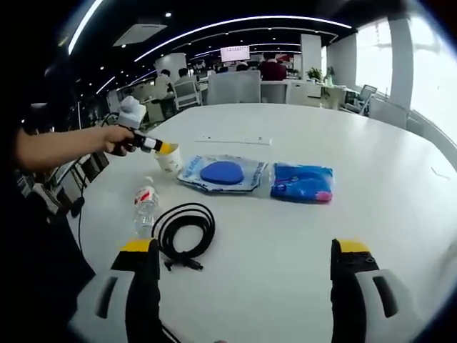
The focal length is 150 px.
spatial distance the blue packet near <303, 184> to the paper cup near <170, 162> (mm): 326
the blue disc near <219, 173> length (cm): 11.1
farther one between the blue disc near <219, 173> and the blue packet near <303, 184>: blue disc
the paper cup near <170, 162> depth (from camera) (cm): 36.1
